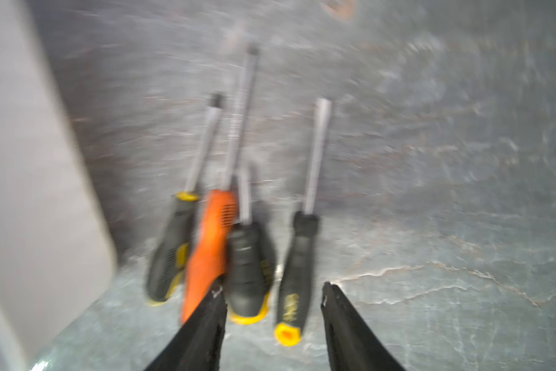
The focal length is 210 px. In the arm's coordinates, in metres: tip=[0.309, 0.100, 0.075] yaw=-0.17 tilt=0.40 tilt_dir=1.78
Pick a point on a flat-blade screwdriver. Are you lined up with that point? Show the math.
Flat-blade screwdriver: at (251, 266)
Going straight down, the gripper lands at: (284, 251)
Offset right in the picture ≈ -0.022 m
Offset up in the picture ≈ -0.007 m
Picture right, in the arm's axes = (cos(yaw), sin(yaw)) = (cos(-0.17), sin(-0.17)) = (0.986, -0.169)
Picture up, in the arm's axes = (-sin(yaw), cos(yaw)) = (0.169, 0.986)
Move = offset right · picture right + offset up · picture up = -0.022 · (0.986, -0.169) + (-0.007) · (0.169, 0.986) = (-0.023, -0.003) m
Target = tip + move = (0.309, 0.100) + (-0.023, -0.003) = (0.286, 0.097) m
Length of the move = √((-0.023)² + (-0.003)²) = 0.023 m
Lined up (within 0.02 m)? 0.023 ≥ 0.02, so no
